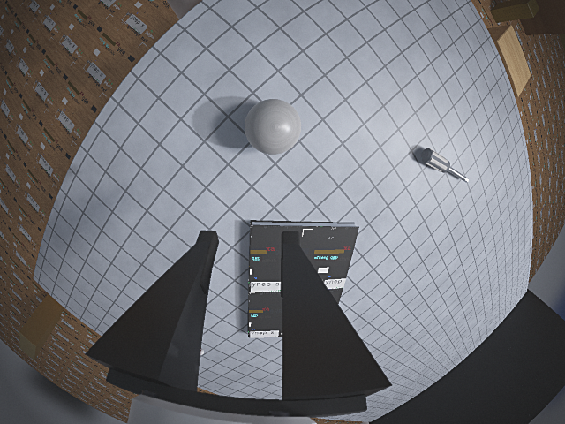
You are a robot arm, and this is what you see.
Input: between the spot at (413, 408) and the ball seen at (273, 126) which is further from camera
Output: the spot at (413, 408)
Input: between the screwdriver seen at (440, 163) and the spot at (291, 124) which is further from camera
Output: the screwdriver seen at (440, 163)
Input: between the spot at (293, 24) and the book seen at (265, 266) which is further from camera
Output: the book seen at (265, 266)
Input: between the spot at (408, 209) and the spot at (298, 173) which is further from camera
Output: the spot at (408, 209)
Input: How far is the screwdriver seen at (440, 163) located from the ball seen at (273, 126)?
Output: approx. 24.2 centimeters
Input: How far apart are the spot at (291, 124) and the book seen at (265, 266) in real space, point to point?
Output: approx. 18.0 centimeters
